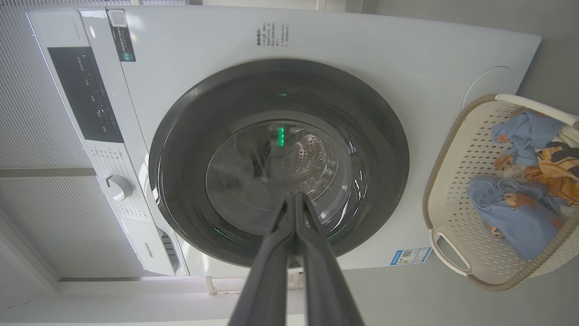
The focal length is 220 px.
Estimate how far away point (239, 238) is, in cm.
52.4
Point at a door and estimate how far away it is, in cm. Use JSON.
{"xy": [181, 136], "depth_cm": 34.7}
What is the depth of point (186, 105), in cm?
31.8
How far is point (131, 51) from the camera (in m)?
0.319
